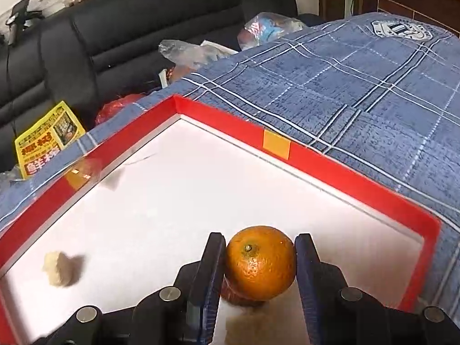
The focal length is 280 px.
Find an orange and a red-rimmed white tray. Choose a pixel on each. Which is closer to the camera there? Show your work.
Orange: pixel (260, 255), depth ≈ 10.4 cm
Red-rimmed white tray: pixel (187, 171), depth ≈ 22.8 cm
Compare the depths: 10.4 < 22.8
Closer: orange
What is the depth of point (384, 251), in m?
0.169
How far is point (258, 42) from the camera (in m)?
0.828
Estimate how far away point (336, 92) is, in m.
0.297
